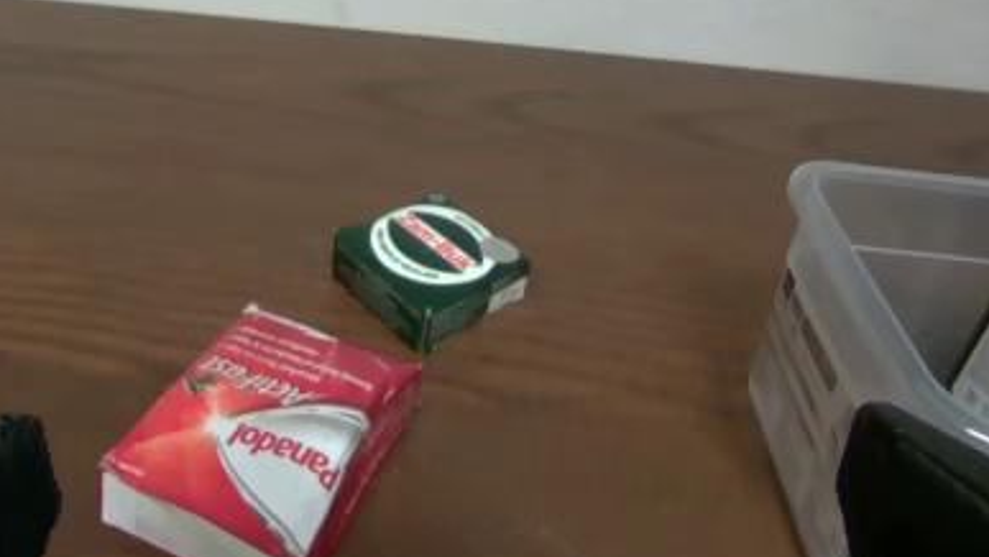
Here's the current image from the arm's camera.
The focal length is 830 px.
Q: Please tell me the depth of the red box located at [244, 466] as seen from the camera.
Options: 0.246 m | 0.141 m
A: 0.246 m
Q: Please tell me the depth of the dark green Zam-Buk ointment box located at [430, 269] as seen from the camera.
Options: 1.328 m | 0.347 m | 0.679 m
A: 0.347 m
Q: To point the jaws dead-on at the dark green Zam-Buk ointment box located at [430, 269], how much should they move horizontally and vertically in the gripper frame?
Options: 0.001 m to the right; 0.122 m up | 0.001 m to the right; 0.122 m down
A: 0.001 m to the right; 0.122 m down
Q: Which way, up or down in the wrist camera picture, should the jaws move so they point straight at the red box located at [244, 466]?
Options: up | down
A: down
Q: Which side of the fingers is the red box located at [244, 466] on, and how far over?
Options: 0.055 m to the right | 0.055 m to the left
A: 0.055 m to the left
